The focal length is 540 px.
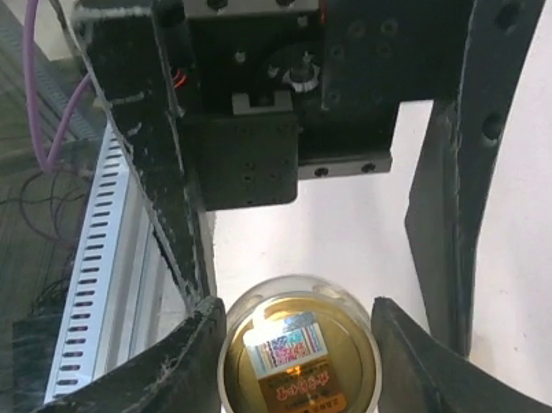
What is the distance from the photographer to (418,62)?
0.562ft

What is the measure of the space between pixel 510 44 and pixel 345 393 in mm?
108

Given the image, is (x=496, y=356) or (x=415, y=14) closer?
(x=415, y=14)

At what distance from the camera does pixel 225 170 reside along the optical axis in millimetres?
205

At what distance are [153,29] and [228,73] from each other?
0.043 metres

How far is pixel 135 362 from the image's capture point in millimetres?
96

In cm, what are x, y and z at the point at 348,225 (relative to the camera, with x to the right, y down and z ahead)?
(5.9, 1.6, 43.5)

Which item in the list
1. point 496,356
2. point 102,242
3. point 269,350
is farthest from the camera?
point 102,242

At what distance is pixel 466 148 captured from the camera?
16.4cm

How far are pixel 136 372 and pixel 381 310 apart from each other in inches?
2.52

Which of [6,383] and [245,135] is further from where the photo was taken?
[6,383]

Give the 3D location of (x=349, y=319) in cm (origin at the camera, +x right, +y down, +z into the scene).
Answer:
(1.8, 2.7, 12.7)

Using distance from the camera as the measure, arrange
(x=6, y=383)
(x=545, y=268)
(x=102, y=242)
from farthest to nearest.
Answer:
(x=102, y=242) → (x=6, y=383) → (x=545, y=268)

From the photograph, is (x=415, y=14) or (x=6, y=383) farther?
(x=6, y=383)

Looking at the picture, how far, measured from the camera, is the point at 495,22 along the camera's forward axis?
149mm

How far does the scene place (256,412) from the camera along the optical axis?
123mm

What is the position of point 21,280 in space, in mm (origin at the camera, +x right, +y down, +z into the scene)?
(-228, 67, 486)

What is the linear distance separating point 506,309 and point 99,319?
320 mm

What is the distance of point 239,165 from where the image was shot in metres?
0.203

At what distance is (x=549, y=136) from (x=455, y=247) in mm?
324

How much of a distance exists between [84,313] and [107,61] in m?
0.349

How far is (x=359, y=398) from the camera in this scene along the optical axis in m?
0.123

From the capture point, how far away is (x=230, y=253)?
0.445 m
